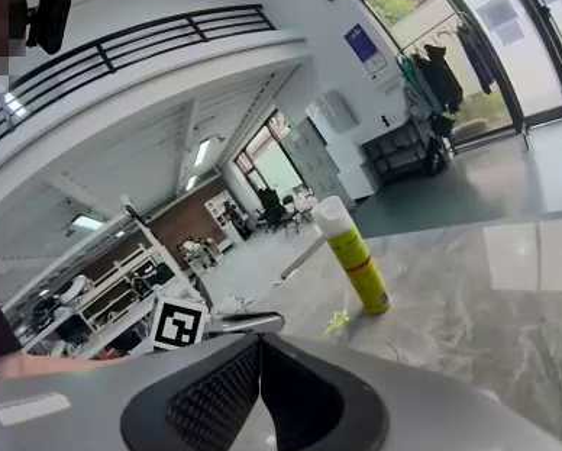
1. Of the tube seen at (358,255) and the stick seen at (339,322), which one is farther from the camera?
I think the stick.
